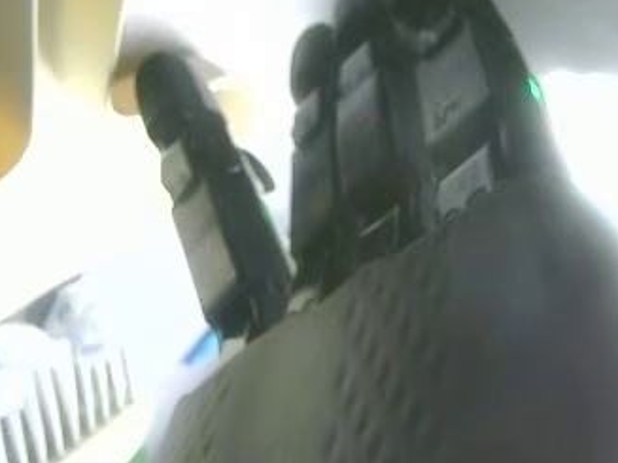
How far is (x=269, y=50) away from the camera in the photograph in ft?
0.823

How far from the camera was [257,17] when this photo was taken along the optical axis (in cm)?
22.6

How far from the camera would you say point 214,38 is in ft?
0.703

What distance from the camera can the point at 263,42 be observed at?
244 millimetres

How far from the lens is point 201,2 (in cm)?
19.3

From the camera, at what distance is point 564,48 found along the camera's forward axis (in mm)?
341
